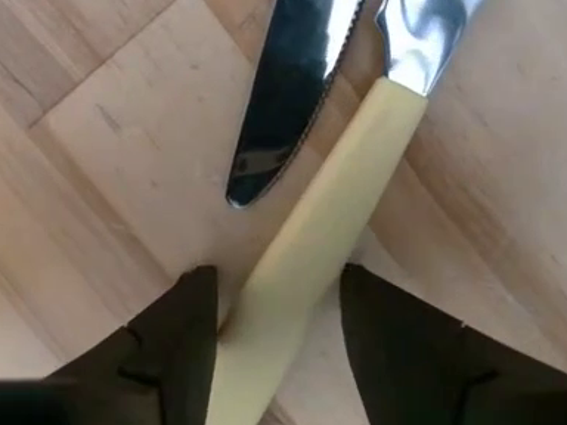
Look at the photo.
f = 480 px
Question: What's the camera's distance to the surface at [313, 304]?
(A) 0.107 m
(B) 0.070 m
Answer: A

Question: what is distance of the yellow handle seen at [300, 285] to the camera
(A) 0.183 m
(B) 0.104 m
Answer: B

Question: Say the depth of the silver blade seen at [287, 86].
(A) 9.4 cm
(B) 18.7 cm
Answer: A

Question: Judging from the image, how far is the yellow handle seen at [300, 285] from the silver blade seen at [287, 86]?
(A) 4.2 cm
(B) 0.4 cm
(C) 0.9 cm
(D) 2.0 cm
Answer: A

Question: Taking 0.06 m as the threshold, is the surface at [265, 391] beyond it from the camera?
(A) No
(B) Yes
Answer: B

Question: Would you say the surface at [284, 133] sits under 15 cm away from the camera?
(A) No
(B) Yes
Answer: B

